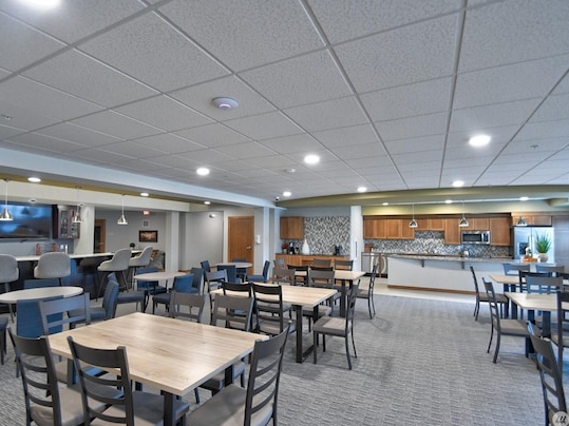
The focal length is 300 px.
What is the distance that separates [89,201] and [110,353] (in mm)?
8189

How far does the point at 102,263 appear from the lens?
680 cm

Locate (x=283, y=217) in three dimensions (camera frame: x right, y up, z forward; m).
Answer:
(-0.01, -0.17, 10.62)

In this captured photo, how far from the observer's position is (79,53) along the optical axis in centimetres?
175

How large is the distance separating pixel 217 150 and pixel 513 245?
28.4 feet

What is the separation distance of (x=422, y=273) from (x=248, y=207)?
17.9 ft

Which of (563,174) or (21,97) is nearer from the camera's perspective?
(21,97)

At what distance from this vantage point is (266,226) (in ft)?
31.6

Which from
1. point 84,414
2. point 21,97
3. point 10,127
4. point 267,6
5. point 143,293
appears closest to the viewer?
point 267,6

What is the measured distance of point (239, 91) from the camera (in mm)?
2178

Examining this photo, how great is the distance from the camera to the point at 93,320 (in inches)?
159

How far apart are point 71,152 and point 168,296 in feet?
8.14

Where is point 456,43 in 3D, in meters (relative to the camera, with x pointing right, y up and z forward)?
(0.91, 0.89, 1.55)

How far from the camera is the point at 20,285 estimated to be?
238 inches

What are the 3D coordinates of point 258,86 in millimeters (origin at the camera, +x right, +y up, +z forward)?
(-178, 874, 2103)

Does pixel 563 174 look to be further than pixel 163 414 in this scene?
Yes

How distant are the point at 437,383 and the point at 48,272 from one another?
6394mm

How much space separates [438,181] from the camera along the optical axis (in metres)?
5.93

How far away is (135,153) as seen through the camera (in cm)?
393

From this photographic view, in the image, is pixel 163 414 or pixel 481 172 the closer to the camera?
pixel 163 414

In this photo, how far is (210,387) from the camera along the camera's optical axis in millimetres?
2223

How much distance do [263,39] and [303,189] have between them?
17.9 feet

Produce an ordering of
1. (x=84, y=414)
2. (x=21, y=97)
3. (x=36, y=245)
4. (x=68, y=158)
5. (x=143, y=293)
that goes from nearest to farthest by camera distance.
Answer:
(x=84, y=414) < (x=21, y=97) < (x=68, y=158) < (x=143, y=293) < (x=36, y=245)
